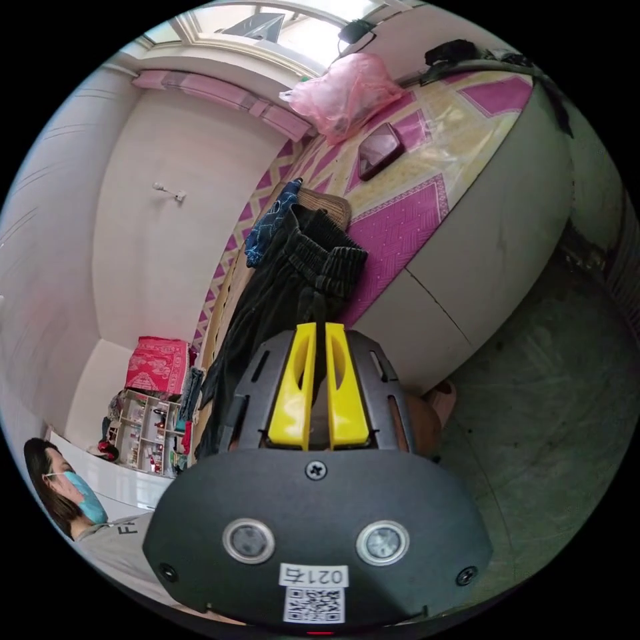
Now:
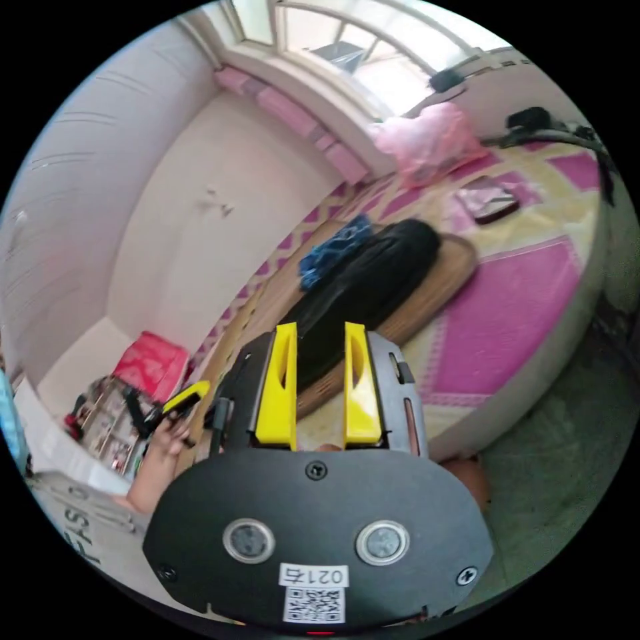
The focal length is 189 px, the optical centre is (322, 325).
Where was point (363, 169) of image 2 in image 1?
[304, 125]
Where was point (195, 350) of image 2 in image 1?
[191, 337]
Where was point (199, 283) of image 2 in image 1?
[175, 275]
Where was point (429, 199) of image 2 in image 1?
[342, 155]
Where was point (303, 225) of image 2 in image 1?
[257, 192]
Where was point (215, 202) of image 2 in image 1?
[168, 195]
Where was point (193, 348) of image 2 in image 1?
[189, 336]
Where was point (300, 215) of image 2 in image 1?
[253, 182]
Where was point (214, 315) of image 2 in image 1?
[199, 299]
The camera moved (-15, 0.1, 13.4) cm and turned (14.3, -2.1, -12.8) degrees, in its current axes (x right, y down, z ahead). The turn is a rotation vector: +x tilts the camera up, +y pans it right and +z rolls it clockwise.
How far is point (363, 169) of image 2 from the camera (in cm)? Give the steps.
Same point in image 1: (304, 125)
Lens distortion: too large to triangulate
Depth by eye: about 157.6 cm
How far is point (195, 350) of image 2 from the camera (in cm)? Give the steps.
Same point in image 1: (191, 337)
Lens distortion: too large to triangulate
Depth by eye: about 289.3 cm
